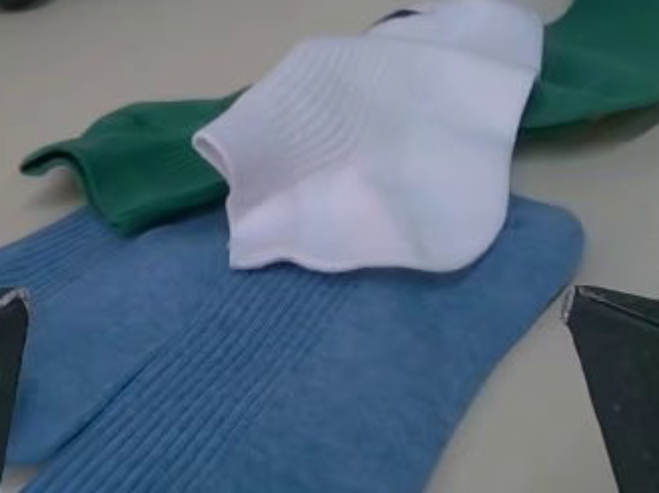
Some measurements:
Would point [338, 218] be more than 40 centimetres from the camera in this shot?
no
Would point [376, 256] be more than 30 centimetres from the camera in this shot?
no
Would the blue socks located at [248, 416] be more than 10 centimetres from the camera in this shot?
yes
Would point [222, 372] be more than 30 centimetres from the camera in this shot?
no
